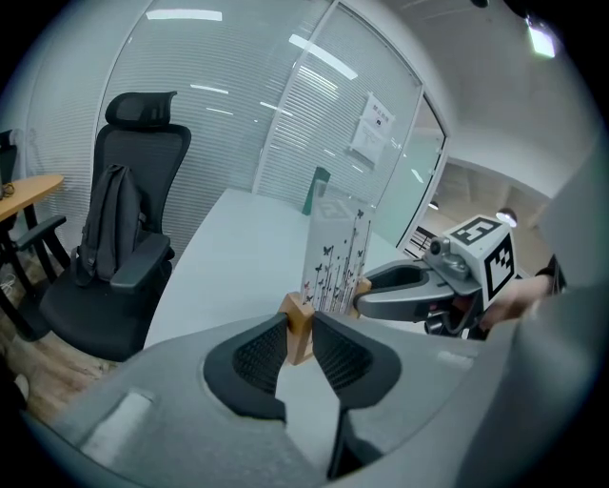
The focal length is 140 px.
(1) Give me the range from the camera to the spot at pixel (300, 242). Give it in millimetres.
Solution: 437 millimetres
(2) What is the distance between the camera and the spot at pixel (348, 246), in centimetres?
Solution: 11.4 centimetres
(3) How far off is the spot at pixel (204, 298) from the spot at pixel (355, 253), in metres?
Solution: 0.198 metres
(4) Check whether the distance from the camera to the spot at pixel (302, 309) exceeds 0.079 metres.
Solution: Yep
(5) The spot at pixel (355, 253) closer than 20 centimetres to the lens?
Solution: Yep
